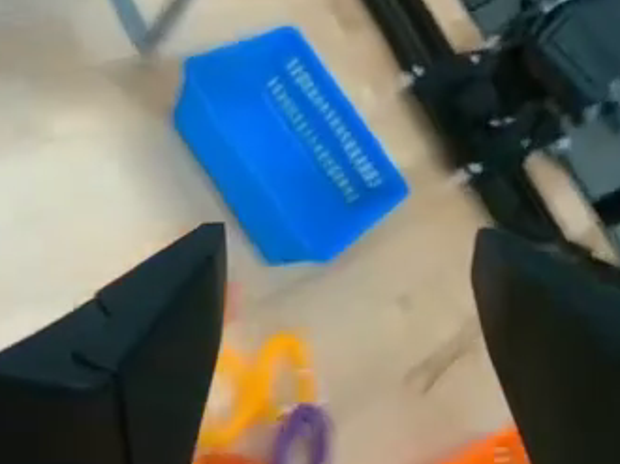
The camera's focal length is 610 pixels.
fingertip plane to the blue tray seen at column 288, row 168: 38 cm
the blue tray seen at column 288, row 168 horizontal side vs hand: left
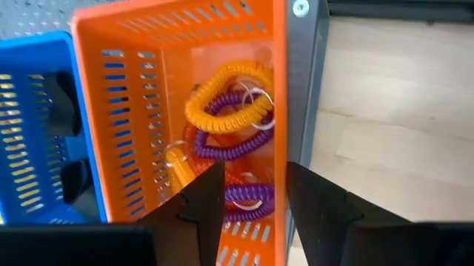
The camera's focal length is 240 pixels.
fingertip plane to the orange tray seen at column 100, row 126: 5 cm
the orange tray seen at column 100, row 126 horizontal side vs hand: left
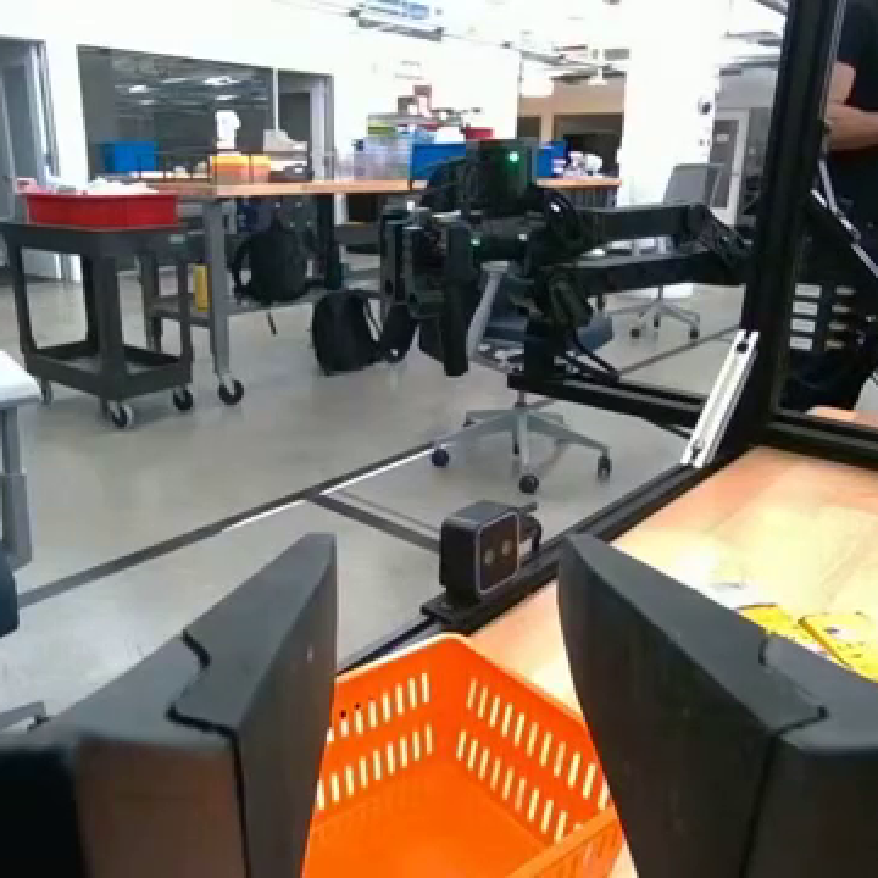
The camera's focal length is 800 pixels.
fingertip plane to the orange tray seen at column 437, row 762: 17 cm
